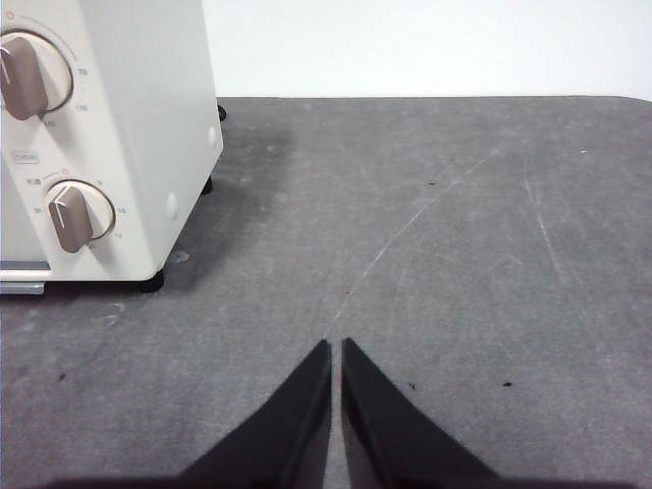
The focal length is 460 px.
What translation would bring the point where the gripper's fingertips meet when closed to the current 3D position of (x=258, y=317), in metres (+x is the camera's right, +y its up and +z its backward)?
(-0.050, -0.019, -0.175)

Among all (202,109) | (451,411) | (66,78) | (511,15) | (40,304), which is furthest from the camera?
(511,15)

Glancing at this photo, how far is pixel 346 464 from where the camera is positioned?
0.713ft

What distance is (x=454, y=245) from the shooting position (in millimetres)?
366

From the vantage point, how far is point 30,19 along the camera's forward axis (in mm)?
201

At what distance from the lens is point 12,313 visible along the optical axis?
300 millimetres

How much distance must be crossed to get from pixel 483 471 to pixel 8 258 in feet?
1.01

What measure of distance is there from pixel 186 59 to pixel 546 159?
380 mm

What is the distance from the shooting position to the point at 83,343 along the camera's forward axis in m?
0.28

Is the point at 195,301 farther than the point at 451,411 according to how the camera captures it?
Yes

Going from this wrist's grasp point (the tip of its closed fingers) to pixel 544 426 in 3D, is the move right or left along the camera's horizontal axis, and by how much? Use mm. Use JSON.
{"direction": "right", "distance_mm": 105}

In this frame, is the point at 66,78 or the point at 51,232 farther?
the point at 51,232

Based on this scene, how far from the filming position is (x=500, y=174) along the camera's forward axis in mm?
471

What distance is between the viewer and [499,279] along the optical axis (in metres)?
0.33

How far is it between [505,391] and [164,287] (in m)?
0.23

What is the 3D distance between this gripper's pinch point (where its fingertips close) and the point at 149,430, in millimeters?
156

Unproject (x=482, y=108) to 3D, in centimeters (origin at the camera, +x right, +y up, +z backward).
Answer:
(20.6, 18.8, -64.2)

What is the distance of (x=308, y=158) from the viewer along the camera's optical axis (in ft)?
1.66

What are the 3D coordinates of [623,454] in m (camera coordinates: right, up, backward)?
(0.139, -0.102, -0.220)

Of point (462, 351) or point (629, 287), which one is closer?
point (462, 351)

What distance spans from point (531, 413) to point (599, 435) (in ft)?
0.11

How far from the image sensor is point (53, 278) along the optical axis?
0.29 metres

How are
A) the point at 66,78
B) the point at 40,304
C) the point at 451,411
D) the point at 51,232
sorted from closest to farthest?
the point at 66,78 → the point at 451,411 → the point at 51,232 → the point at 40,304

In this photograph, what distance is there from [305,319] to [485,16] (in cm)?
53.4

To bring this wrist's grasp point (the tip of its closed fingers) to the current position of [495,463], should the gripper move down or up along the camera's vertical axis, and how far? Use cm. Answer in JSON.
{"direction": "down", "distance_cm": 7.4}

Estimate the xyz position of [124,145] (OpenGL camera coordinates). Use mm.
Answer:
(-109, 51, -239)

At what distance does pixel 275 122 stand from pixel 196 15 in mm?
244
